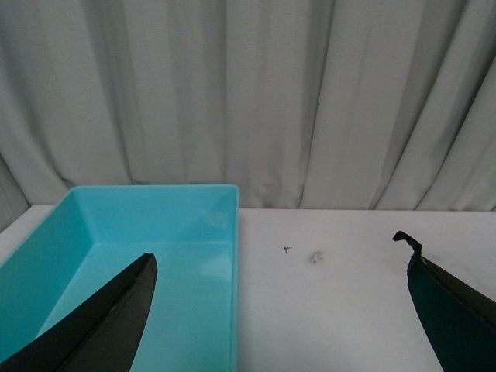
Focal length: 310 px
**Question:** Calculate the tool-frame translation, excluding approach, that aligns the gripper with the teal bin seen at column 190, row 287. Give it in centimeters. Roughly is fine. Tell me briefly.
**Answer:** Go 9cm to the left and 25cm down.

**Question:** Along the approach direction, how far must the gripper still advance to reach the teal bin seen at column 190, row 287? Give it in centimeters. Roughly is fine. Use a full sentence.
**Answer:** Along where the gripper points, the separation between its tips and the teal bin seen at column 190, row 287 is 22cm.

